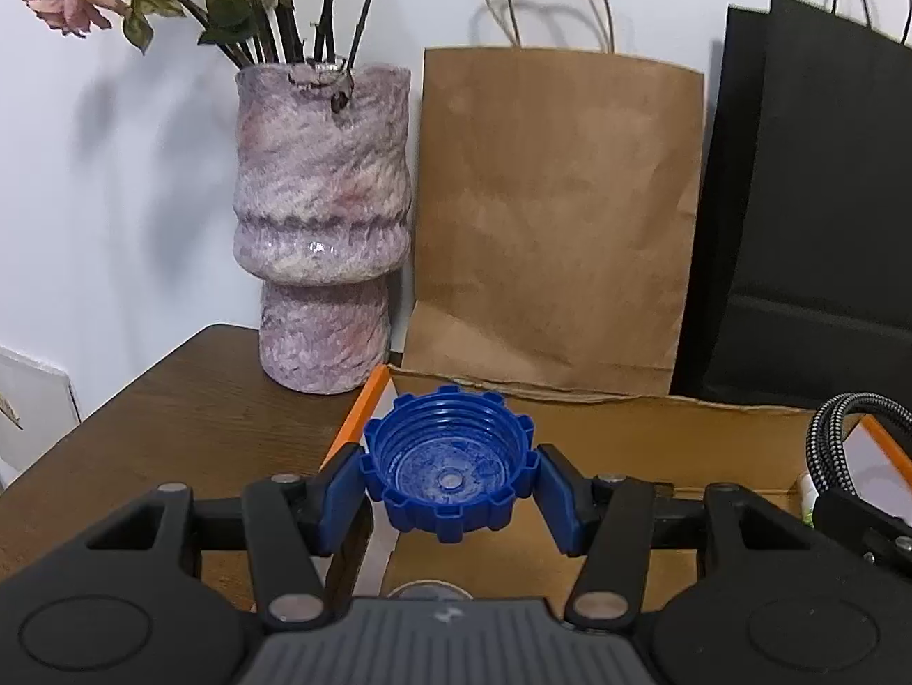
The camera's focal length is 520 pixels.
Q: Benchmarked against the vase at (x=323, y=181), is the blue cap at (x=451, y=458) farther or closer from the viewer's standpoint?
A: Closer
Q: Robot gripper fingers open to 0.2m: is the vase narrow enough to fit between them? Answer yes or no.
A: Yes
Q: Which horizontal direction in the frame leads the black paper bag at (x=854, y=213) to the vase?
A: Left
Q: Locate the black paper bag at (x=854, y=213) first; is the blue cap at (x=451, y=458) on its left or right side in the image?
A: Left
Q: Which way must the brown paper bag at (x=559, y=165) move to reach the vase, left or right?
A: Left
